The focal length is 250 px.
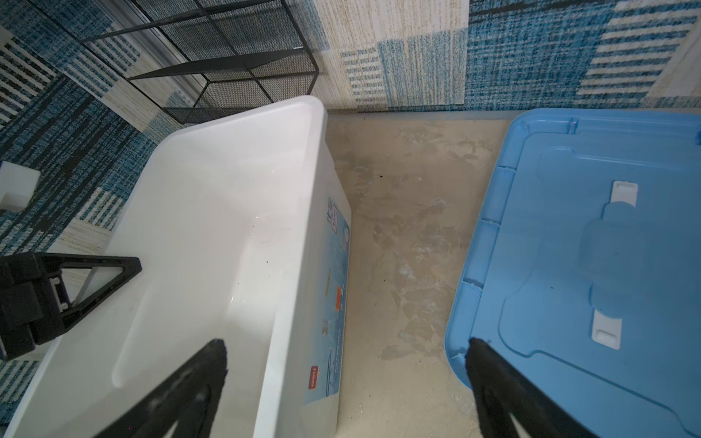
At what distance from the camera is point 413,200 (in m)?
0.349

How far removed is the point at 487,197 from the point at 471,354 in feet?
0.837

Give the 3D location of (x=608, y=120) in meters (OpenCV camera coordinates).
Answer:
(0.308, -0.105, 0.290)

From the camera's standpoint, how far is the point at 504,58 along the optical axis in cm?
33.6

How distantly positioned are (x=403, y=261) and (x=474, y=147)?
18.9 cm

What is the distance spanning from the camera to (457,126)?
0.383m

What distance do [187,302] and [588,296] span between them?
0.438m

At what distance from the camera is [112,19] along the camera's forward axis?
50.0cm

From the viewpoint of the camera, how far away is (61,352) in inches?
8.11

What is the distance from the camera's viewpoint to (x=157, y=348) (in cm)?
27.3

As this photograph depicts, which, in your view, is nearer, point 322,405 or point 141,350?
point 322,405

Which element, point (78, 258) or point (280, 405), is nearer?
point (280, 405)

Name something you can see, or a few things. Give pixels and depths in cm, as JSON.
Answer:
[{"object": "blue lid", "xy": [561, 227], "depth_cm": 26.8}]

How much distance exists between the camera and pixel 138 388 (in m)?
0.252

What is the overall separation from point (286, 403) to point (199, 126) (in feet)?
0.946

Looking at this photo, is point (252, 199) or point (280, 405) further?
point (252, 199)

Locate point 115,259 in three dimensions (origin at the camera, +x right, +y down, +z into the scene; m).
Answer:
(-0.227, 0.040, 0.242)

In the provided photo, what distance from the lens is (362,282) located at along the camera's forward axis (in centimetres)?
32.1
